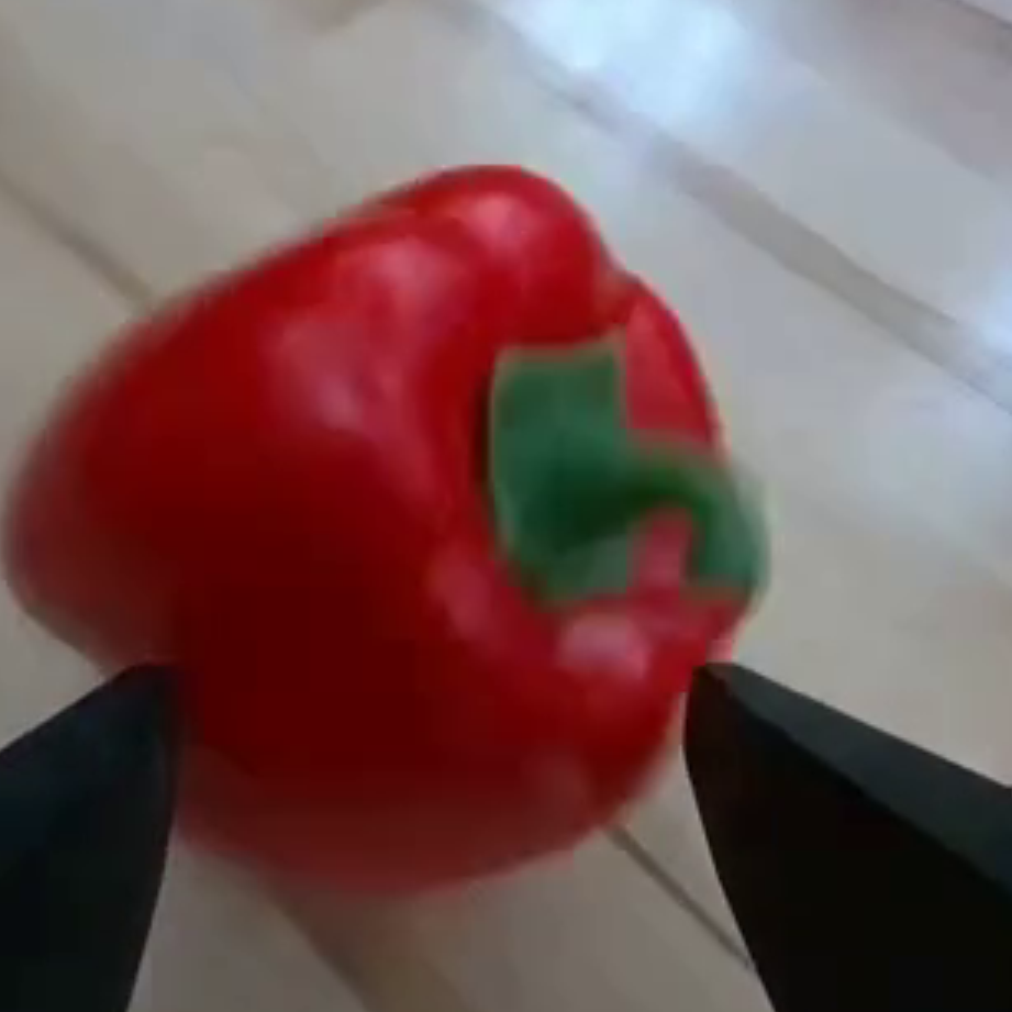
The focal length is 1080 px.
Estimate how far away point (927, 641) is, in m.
0.184
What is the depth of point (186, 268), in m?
0.214
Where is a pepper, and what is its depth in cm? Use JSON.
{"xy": [380, 509], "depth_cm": 9.6}
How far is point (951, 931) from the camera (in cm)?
7.4
